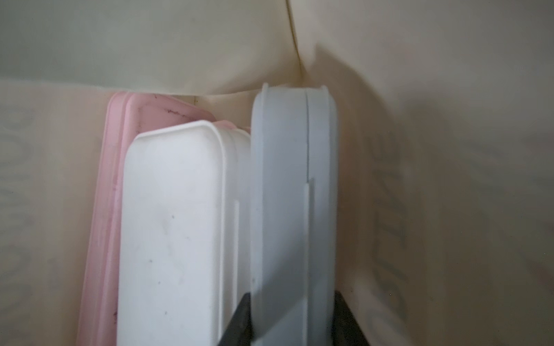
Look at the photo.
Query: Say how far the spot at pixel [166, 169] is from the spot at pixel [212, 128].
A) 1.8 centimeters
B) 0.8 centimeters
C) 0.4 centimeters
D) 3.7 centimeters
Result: D
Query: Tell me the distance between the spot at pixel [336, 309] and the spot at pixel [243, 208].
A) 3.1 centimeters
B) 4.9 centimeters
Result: B
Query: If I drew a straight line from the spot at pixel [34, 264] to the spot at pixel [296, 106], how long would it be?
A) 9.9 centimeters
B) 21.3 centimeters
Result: B
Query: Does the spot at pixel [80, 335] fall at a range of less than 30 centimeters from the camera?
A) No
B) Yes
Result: B
